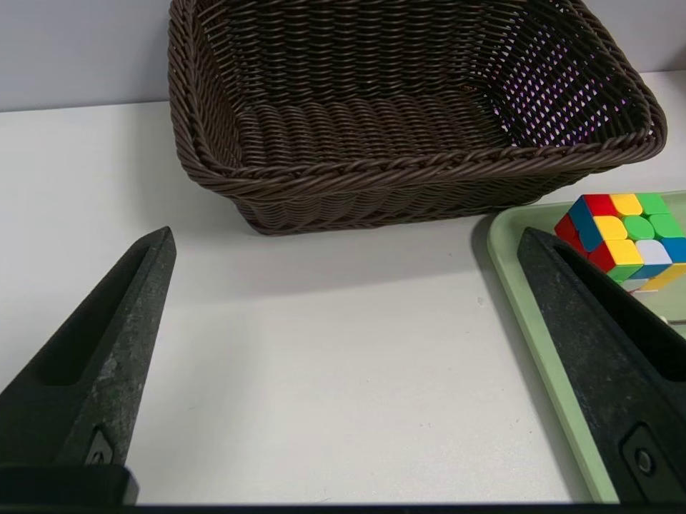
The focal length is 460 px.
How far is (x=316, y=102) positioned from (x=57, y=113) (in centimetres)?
23.0

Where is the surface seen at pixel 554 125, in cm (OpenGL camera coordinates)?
(16.2, 10.2, -36.7)

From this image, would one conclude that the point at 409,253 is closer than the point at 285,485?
No

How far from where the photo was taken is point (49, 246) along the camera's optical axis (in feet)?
1.03

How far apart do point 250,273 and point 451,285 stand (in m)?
0.14

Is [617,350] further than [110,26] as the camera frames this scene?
No

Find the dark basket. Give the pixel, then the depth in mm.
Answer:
(409, 114), 410 mm

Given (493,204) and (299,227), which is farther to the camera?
(493,204)

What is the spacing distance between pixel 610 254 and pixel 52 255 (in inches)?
14.52

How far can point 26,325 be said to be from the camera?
28.3 centimetres

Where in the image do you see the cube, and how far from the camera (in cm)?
(628,240), 29.7 cm

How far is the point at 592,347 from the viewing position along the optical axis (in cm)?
9.4

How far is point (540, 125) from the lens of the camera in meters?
0.38

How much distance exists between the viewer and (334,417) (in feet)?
0.91

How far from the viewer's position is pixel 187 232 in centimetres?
33.3

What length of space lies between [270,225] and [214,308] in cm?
6.8

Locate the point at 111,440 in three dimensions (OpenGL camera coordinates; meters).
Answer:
(-0.040, -0.032, -0.076)

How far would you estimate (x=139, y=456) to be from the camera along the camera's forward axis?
0.826 ft

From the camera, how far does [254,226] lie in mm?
325
